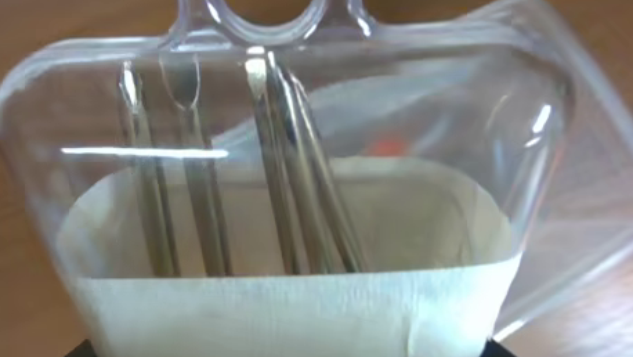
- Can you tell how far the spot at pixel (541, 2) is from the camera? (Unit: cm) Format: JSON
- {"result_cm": 43.6}
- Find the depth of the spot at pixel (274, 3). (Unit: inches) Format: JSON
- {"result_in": 15.9}
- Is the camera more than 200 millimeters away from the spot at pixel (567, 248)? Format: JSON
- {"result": true}
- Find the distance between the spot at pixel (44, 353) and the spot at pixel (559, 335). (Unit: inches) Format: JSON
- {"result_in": 16.0}
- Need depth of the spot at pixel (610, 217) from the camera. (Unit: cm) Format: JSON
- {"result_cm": 40.3}
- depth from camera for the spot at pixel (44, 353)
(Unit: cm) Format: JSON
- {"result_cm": 32.7}
